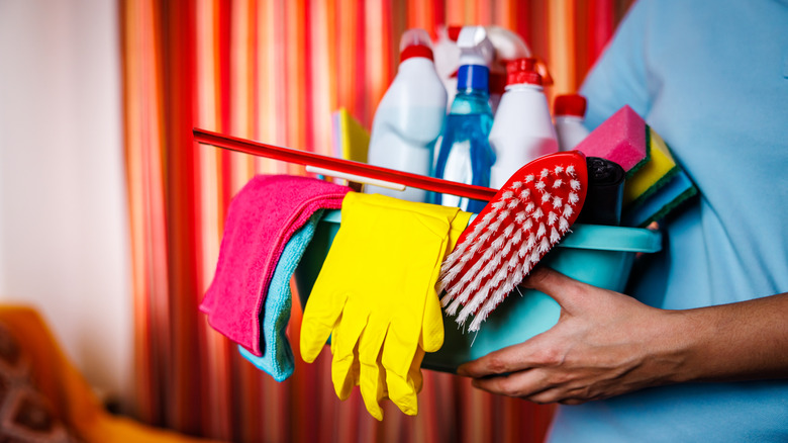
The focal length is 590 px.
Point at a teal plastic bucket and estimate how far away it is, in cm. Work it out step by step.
Pixel: (522, 307)
Opposite edges: (301, 304), (659, 247)
Size in the image = √((659 - 301)² + (304 - 247)²) = 363 px
Physical size ≈ 36.6 cm
Depth = focal length · physical size / size in the image = 590 · 36.6 / 363 = 59.5 cm
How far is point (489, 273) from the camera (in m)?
0.526
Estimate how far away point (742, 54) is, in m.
0.663
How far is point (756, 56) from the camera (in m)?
0.652
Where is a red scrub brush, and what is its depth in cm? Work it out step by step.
Pixel: (513, 234)
Opposite edges: (447, 313), (580, 153)
Size in the image = √((580 - 447)² + (313 - 153)²) = 208 px
Physical size ≈ 18.2 cm
Depth = focal length · physical size / size in the image = 590 · 18.2 / 208 = 51.6 cm
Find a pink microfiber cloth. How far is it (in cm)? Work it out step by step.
Pixel: (259, 248)
Opposite edges: (218, 331), (295, 177)
Size in the image = √((295 - 218)² + (331 - 177)²) = 172 px
Physical size ≈ 17.6 cm
Depth = focal length · physical size / size in the image = 590 · 17.6 / 172 = 60.4 cm
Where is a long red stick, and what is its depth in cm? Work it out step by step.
Pixel: (341, 164)
Opposite edges: (193, 130), (493, 194)
Size in the image = √((493 - 193)² + (194 - 130)²) = 307 px
Physical size ≈ 28.9 cm
Depth = focal length · physical size / size in the image = 590 · 28.9 / 307 = 55.5 cm
